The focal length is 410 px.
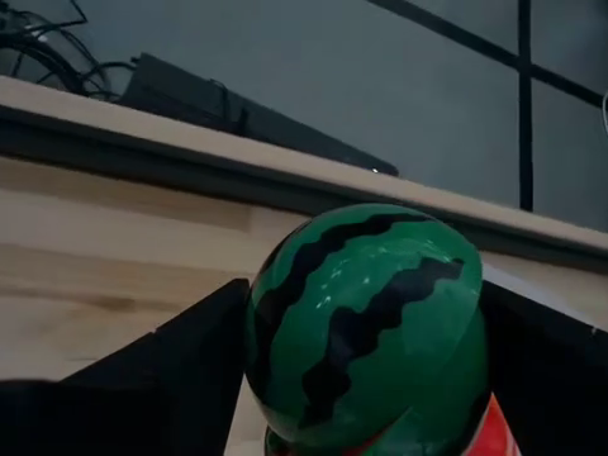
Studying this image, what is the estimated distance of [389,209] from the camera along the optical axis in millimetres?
90

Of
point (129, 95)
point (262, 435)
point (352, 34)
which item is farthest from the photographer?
point (352, 34)

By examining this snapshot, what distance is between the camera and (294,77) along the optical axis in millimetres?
1270

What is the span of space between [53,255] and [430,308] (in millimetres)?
201

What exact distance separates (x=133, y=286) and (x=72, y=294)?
0.092ft

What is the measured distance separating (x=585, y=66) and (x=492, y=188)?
101.6 cm

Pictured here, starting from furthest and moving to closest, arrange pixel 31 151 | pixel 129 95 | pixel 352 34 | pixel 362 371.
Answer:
pixel 352 34 > pixel 129 95 > pixel 31 151 > pixel 362 371

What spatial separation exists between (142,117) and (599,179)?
7.168 ft

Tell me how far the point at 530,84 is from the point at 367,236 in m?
2.032

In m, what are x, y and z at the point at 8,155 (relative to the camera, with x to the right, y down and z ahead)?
(-0.145, -0.036, 0.208)

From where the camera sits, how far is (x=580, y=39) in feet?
6.467

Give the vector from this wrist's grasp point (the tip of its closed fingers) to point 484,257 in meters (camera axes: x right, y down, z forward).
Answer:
(0.126, 0.003, 0.205)

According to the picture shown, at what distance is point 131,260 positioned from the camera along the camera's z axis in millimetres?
222

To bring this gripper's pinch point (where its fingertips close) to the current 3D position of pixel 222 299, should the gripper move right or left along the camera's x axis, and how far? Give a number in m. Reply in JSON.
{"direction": "left", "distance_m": 0.034}

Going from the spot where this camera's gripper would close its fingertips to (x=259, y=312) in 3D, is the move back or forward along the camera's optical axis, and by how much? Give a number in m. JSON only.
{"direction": "back", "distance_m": 0.026}

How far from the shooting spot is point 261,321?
8.1 cm

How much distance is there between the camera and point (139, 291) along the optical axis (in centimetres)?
22.1

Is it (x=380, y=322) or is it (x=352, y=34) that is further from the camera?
(x=352, y=34)

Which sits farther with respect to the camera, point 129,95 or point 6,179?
point 129,95

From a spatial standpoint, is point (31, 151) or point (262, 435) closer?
point (31, 151)

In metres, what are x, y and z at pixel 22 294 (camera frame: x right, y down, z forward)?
(-0.135, 0.032, 0.202)

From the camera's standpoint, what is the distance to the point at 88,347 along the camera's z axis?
8.20 inches

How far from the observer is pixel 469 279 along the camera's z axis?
7.9 cm

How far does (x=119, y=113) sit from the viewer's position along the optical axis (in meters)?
0.221

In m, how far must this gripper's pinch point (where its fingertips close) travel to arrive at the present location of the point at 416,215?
0.031

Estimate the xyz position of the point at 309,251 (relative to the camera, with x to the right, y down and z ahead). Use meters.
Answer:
(0.001, 0.005, 0.082)

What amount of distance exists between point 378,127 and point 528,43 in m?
1.007
